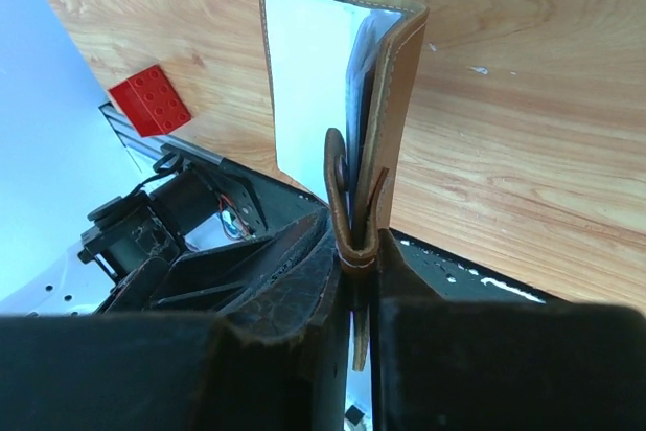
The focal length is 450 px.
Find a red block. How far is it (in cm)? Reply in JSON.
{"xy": [151, 99], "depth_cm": 44.1}
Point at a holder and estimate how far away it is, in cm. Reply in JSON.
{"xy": [313, 65], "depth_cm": 17.9}
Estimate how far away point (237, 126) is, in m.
0.41
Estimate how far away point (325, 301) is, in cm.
8.3
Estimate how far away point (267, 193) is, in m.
0.45
